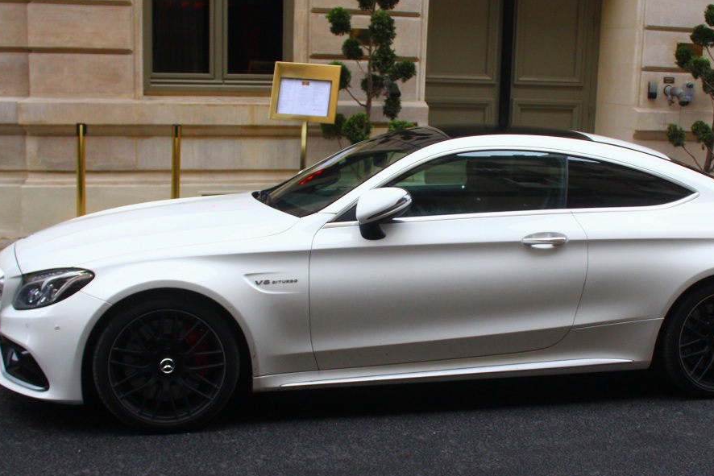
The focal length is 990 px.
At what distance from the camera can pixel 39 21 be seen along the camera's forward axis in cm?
1029

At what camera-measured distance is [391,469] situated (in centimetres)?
468

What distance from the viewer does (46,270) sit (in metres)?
5.13

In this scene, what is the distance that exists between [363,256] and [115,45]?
20.3ft

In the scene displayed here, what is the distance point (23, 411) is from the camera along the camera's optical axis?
5.53 meters

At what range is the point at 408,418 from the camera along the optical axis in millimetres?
5430

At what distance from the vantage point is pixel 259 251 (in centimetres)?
514

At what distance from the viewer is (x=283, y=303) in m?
5.13

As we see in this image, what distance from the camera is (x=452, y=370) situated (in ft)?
17.6

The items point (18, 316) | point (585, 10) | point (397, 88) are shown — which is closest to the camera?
point (18, 316)

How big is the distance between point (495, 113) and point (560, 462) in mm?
8249

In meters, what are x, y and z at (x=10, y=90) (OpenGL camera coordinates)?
(-3.58, 1.53, -10.54)

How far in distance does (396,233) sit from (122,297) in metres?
1.43

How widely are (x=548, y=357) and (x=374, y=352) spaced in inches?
39.4

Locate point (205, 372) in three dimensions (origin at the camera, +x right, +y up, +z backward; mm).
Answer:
(-777, -691, -5116)

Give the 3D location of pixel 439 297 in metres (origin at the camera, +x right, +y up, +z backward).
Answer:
(0.44, -0.32, -5.27)

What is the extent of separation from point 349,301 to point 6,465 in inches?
72.0

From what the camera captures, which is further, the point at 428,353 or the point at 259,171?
the point at 259,171

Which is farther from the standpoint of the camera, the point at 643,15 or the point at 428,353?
the point at 643,15

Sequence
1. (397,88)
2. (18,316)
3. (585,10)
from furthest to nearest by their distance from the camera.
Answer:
(585,10), (397,88), (18,316)

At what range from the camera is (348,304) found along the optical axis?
17.0 ft

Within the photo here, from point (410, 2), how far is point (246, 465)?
7243 mm

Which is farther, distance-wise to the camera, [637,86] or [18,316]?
[637,86]
